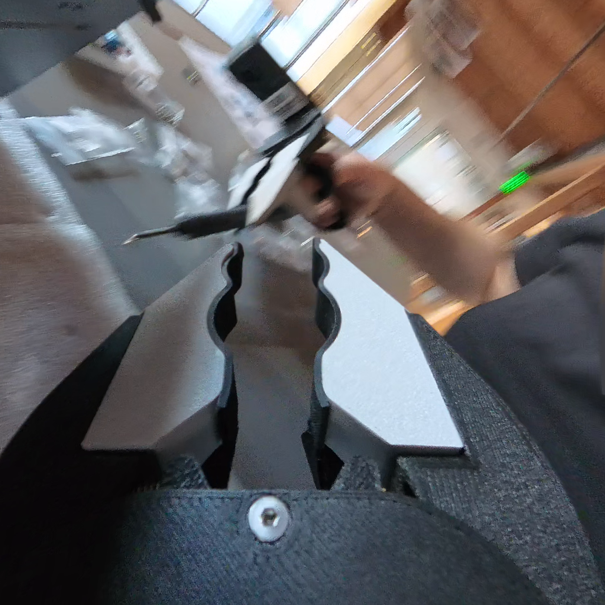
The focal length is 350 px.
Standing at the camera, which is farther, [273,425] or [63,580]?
[273,425]

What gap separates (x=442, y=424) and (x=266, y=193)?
0.23 meters

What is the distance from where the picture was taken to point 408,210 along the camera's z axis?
1.282 feet

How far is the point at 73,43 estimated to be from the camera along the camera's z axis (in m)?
0.14

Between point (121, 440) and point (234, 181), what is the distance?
1.172 ft

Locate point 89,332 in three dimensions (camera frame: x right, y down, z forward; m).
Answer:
(-0.100, 0.014, 0.158)

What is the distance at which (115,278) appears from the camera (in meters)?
0.19

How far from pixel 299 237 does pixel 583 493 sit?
33.4cm

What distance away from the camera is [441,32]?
4710 millimetres

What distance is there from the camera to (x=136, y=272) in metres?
0.20

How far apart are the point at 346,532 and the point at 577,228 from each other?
15.49 inches

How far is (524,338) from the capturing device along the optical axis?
0.890 ft

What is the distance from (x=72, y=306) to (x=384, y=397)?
15.2cm

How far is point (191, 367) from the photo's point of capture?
0.08 meters

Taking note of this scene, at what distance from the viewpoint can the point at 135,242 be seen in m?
0.22

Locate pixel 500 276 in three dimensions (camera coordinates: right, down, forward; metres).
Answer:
(0.229, -0.032, 0.422)

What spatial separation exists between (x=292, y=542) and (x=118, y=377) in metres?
0.05

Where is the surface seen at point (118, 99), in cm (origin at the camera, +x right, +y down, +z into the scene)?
(-16.7, -18.3, 28.9)

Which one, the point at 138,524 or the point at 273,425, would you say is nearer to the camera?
the point at 138,524

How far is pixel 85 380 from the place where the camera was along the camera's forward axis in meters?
0.07
